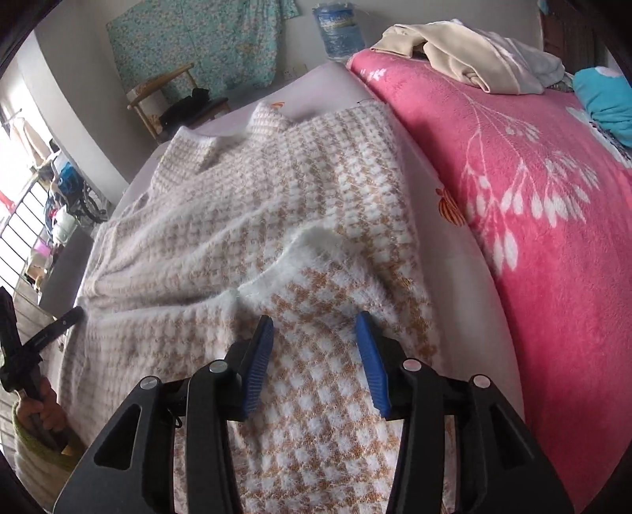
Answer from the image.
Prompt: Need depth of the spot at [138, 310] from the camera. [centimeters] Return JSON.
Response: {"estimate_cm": 17}

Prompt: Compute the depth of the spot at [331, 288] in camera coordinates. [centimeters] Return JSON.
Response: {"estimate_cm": 12}

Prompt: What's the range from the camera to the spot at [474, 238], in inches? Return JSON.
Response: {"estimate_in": 6}

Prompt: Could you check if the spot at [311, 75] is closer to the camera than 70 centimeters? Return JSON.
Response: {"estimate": true}

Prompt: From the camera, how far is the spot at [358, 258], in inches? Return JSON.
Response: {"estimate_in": 5}

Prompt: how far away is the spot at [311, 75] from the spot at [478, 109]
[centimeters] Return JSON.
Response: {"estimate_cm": 40}

